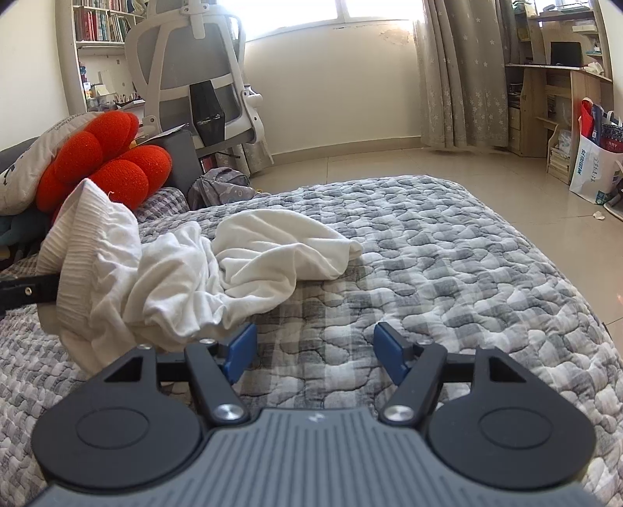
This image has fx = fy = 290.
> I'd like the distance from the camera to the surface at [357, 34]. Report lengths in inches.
Somewhere near 60.0 inches.
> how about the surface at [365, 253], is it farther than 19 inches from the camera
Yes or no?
No.
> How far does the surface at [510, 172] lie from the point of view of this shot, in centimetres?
Estimated at 135.3 centimetres.
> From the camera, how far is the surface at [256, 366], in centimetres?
About 14.6 centimetres.
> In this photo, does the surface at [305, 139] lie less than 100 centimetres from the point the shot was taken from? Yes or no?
No.
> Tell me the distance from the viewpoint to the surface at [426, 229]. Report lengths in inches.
About 9.0 inches from the camera.
